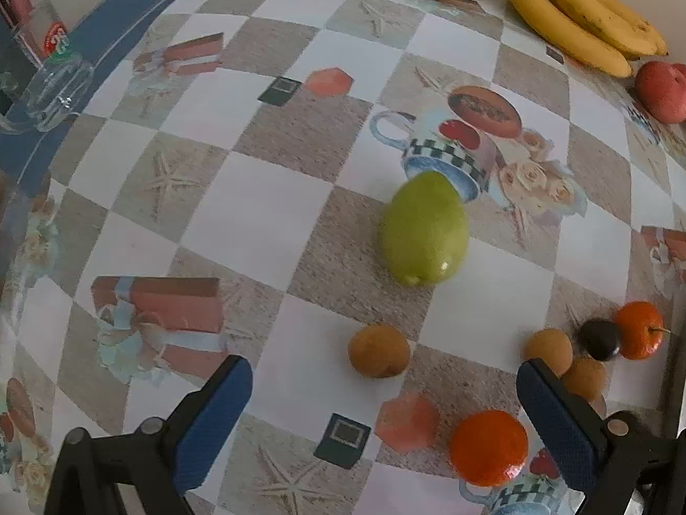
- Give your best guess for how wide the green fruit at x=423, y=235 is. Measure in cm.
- 4 centimetres.
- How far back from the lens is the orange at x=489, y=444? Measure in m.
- 0.11 metres.
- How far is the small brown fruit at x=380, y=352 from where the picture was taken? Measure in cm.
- 13 centimetres.
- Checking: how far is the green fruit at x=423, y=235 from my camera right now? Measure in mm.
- 126 millimetres.
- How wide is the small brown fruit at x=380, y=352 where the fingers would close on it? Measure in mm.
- 26 millimetres.
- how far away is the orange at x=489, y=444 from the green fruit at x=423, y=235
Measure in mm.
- 92 millimetres.
